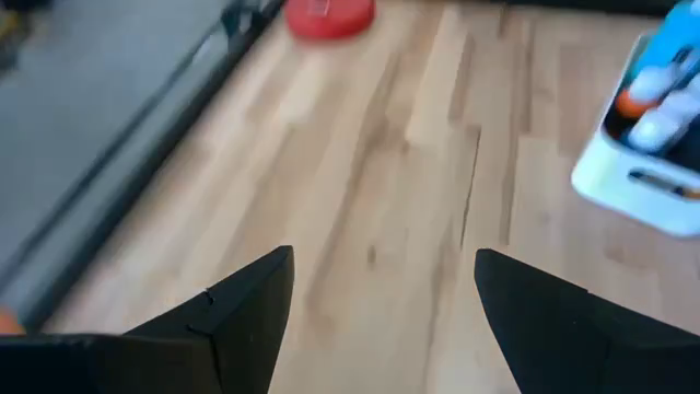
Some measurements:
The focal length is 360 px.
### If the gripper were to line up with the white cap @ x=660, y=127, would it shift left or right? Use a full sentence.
In this image, the white cap @ x=660, y=127 sits on the gripper's right.

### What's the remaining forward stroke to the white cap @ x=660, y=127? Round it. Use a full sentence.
The axial distance from the jaws to the white cap @ x=660, y=127 is 19 centimeters.

